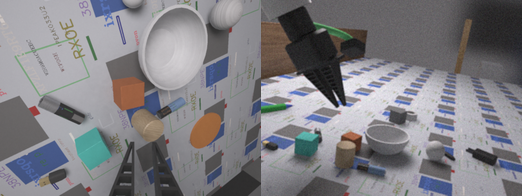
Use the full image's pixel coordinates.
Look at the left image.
<question>Compute the depth of the block near (92,148) in camera coordinates. In centimeters, please. Roughly is fine.</question>
<answer>Looks like 18 centimeters.</answer>
<question>the plug near (53,177) further than 40 centimeters from cam
(Y/N)</question>
<answer>N</answer>
<question>Please report the distance between the lens and pixel (59,33). In centimeters, please. Roughly is fine.</question>
<answer>Pixel (59,33) sits about 15 centimeters away.</answer>
<question>closest to cam between the battery near (60,110) and the bowl near (173,47)?</question>
<answer>The closer one is the battery.</answer>
